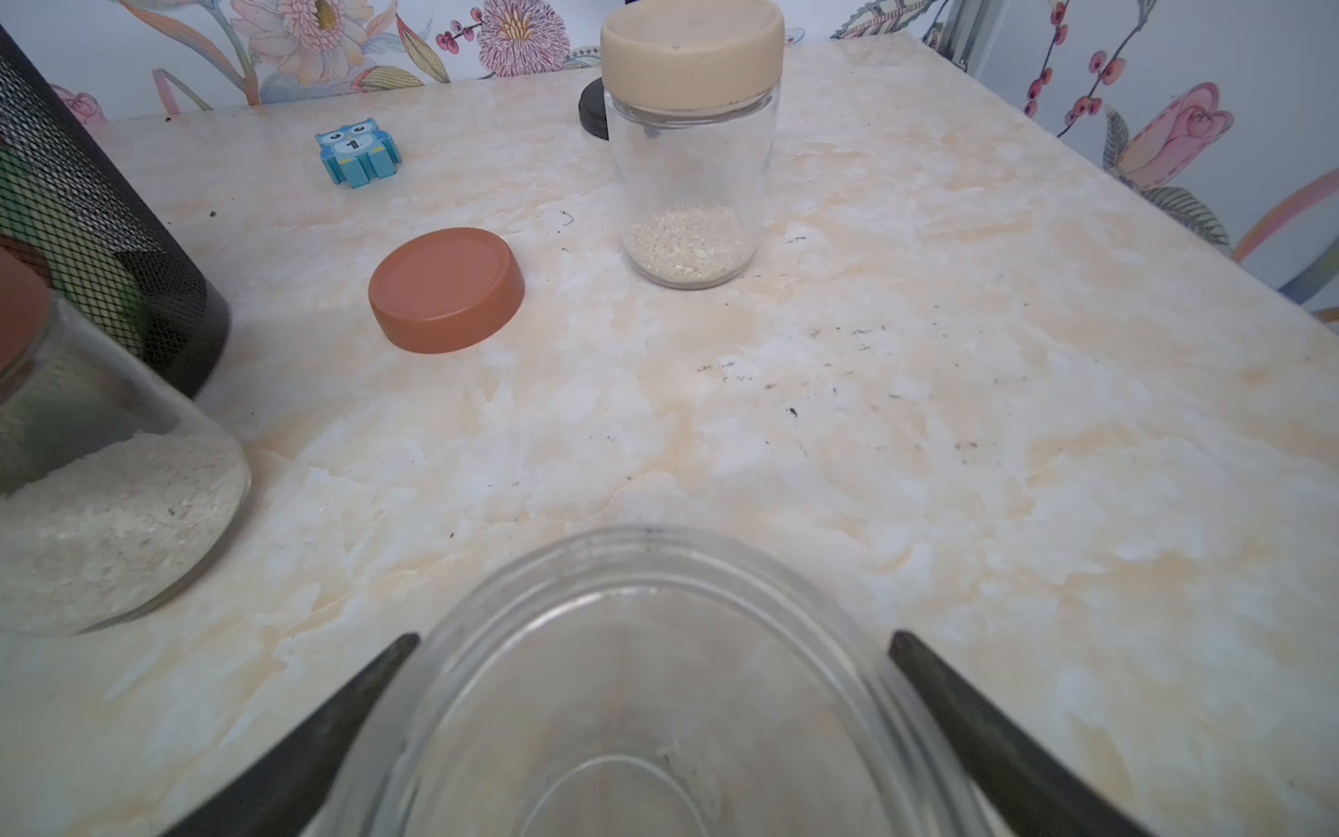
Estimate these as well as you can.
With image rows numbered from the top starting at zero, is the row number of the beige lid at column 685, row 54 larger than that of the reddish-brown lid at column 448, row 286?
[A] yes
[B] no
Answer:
[B] no
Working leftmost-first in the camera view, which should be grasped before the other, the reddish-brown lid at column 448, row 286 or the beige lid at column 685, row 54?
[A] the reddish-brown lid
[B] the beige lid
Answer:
[A] the reddish-brown lid
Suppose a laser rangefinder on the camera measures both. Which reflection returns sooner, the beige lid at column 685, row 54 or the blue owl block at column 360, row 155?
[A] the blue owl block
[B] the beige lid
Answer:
[B] the beige lid
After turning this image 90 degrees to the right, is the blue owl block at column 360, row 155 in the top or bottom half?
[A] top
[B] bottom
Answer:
[A] top
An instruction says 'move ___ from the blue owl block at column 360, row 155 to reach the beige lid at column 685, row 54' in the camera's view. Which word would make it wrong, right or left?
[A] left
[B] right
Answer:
[A] left
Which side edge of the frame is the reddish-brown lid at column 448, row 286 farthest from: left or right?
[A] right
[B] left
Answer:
[A] right
